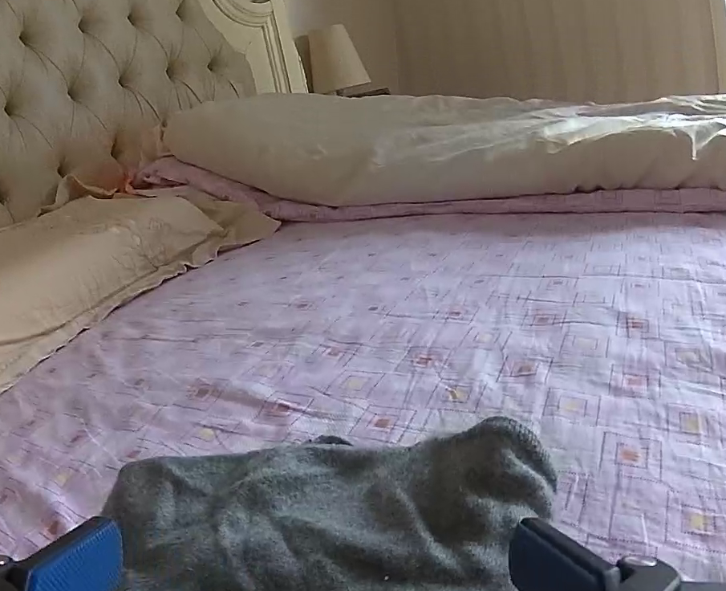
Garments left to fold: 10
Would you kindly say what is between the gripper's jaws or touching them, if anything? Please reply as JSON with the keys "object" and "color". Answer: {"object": "cloth", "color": "grey"}
From the camera, how far is the small lamp located at (336, 57), in inches? Answer: The camera is 79.6 inches from the small lamp located at (336, 57).
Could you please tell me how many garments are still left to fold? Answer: 10 garments
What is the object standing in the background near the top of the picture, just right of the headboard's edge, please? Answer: It is a small lamp with a pale shade.
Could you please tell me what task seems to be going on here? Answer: Handling a garment on a bed
What's the depth to the folded cream duvet located at (555, 141), in inches? Answer: Its depth is about 32.4 inches.
